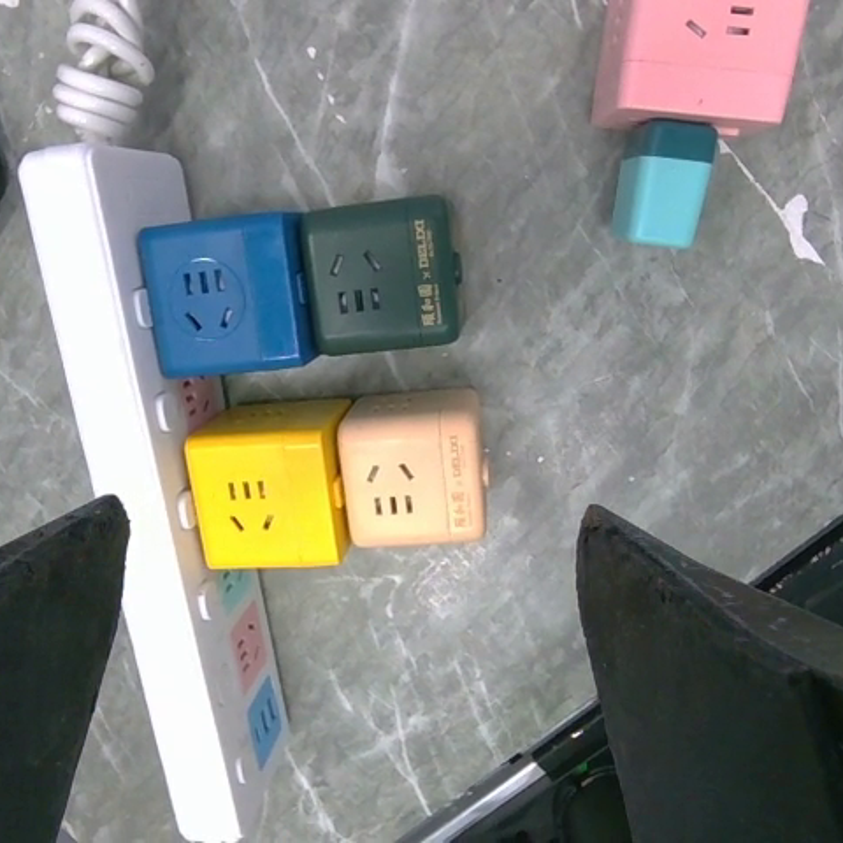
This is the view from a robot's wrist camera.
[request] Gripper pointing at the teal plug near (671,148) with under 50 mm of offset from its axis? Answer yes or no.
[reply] no
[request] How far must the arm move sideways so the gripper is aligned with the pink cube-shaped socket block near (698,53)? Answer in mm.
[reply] 114 mm to the right
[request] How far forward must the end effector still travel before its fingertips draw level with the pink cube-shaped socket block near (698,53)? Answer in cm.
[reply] 18.5 cm
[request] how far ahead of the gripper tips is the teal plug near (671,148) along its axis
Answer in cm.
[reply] 17.5 cm
